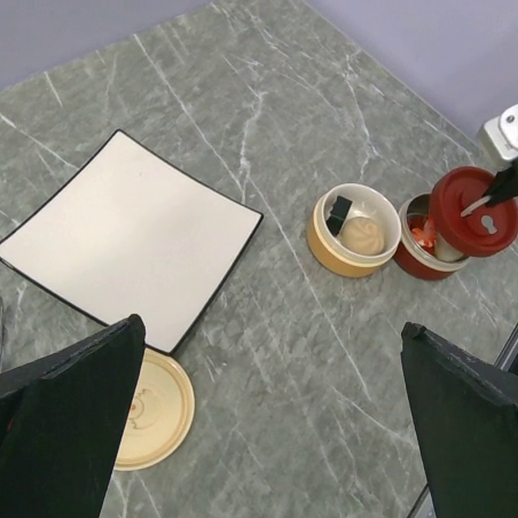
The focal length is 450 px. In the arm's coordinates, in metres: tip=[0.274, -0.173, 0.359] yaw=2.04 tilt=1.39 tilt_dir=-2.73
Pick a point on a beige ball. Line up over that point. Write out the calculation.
Beige ball: at (362, 237)
Spot straight below the gripper: (193, 456)
Offset right in the picture ≈ 0.177 m
Offset up in the picture ≈ 0.259 m
Picture right, in the arm's axes = (cos(yaw), sin(yaw)) = (cos(2.04), sin(2.04)) = (-0.452, 0.892)
Picture up, in the arm's axes = (-sin(yaw), cos(yaw)) = (-0.892, -0.452)
Move = offset right × picture right + offset up × picture up = 0.177 × (-0.452, 0.892) + 0.259 × (-0.892, -0.452) = (-0.311, 0.041) m
New position = tip + move = (0.274, -0.173) + (-0.311, 0.041) = (-0.037, -0.132) m
Length of the move = √((-0.311)² + 0.041²) = 0.314 m
Lined up already (within 0.02 m)? 0.314 ≥ 0.02, so no
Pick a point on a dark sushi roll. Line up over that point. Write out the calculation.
Dark sushi roll: at (338, 210)
Spot straight below the gripper: (193, 456)
Offset right in the picture ≈ 0.142 m
Offset up in the picture ≈ 0.285 m
Picture right, in the arm's axes = (cos(yaw), sin(yaw)) = (cos(2.04), sin(2.04)) = (-0.452, 0.892)
Picture up, in the arm's axes = (-sin(yaw), cos(yaw)) = (-0.892, -0.452)
Move = offset right × picture right + offset up × picture up = 0.142 × (-0.452, 0.892) + 0.285 × (-0.892, -0.452) = (-0.318, -0.002) m
New position = tip + move = (0.274, -0.173) + (-0.318, -0.002) = (-0.044, -0.175) m
Length of the move = √((-0.318)² + (-0.002)²) = 0.318 m
Lined up already (within 0.02 m)? 0.318 ≥ 0.02, so no
